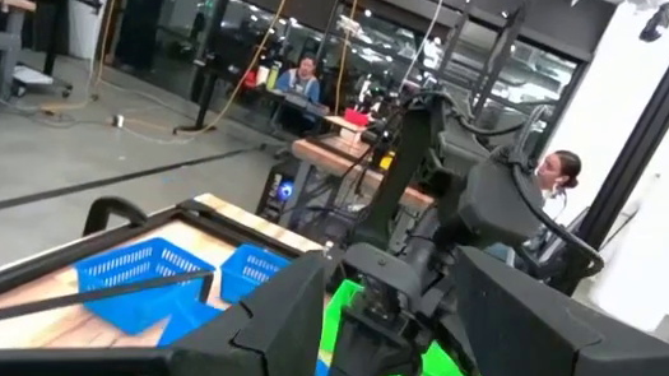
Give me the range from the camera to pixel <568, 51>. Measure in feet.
13.5

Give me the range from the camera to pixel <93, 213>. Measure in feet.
2.4

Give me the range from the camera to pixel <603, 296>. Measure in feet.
12.8

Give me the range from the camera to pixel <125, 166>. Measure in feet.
9.9

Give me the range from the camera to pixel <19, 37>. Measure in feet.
10.1

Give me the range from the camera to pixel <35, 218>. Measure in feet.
6.8

